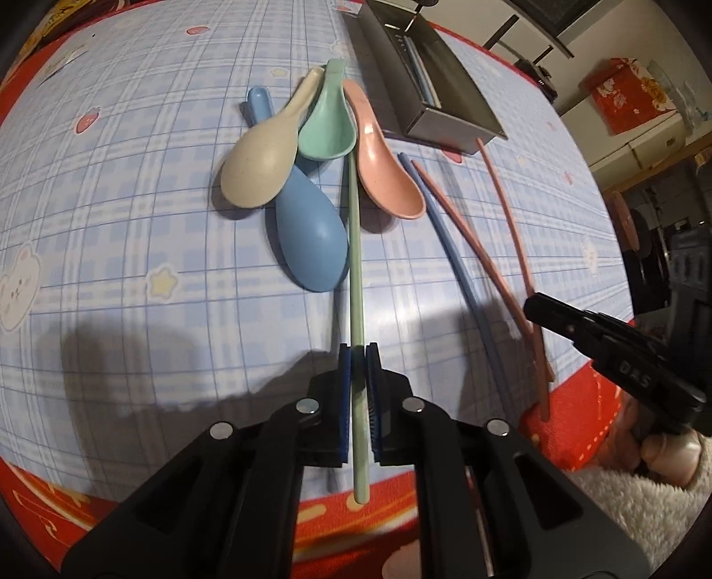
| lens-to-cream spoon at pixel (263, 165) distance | 13.0 cm |
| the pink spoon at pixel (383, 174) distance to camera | 16.2 cm |
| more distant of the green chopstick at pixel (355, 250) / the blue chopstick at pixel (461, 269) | The blue chopstick |
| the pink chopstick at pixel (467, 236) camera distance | 19.3 cm |
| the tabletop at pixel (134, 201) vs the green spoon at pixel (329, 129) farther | The green spoon |
